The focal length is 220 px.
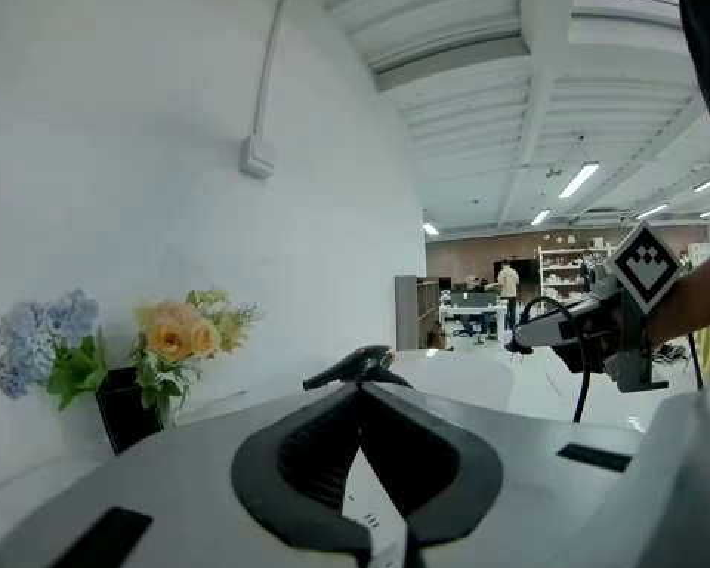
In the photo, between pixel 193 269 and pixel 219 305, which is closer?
pixel 219 305

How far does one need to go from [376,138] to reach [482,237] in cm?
417.8

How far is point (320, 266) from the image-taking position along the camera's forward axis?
778 mm

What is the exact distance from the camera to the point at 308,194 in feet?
2.378

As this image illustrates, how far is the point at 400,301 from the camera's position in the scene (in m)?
1.435

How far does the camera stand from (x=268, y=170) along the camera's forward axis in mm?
528

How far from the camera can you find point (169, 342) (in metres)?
0.185

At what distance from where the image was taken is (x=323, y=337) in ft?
2.542

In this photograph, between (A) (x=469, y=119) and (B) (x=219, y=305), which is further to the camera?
(A) (x=469, y=119)

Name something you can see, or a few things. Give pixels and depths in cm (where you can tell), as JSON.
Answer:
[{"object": "black hair dryer", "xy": [357, 364], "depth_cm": 52.3}, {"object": "white plastic power strip", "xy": [369, 512]}, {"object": "white tabletop", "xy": [460, 377], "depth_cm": 54.7}]

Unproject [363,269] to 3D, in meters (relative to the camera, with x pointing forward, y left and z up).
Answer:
(1.059, -0.039, 0.067)

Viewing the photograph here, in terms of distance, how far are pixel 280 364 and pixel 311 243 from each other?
39.8 cm

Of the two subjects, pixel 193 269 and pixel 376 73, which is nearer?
pixel 193 269

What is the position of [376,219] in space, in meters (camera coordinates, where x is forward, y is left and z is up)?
(1.234, -0.122, 0.367)

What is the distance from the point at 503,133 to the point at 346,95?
2.271 metres

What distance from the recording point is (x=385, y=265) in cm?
131.8

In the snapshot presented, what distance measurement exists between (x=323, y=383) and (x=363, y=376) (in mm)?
99

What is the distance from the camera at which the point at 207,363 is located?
421 mm
